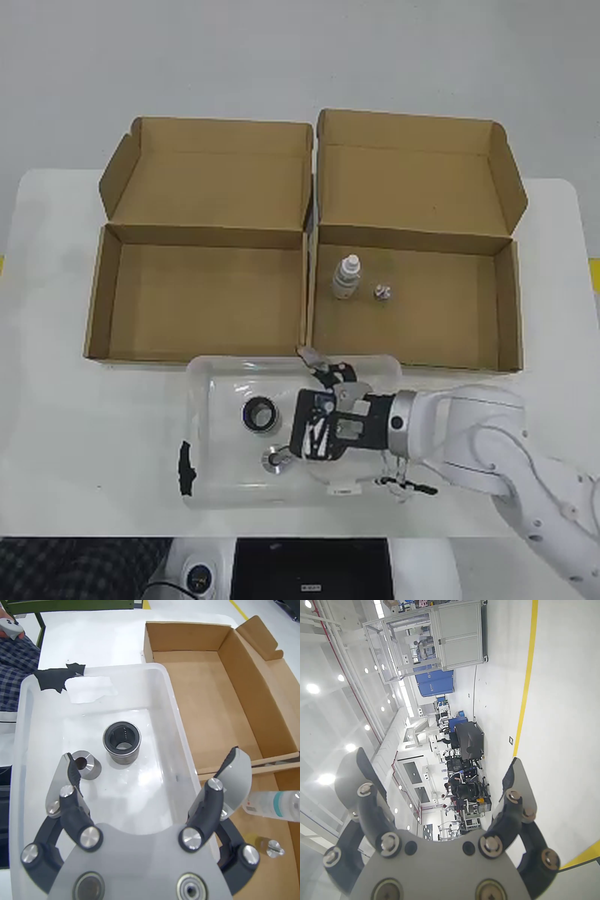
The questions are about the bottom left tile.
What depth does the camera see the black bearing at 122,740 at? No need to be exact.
About 9 inches.
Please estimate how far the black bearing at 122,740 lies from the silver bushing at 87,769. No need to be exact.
About 3 inches.
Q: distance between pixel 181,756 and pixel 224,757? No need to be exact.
About 6 inches.
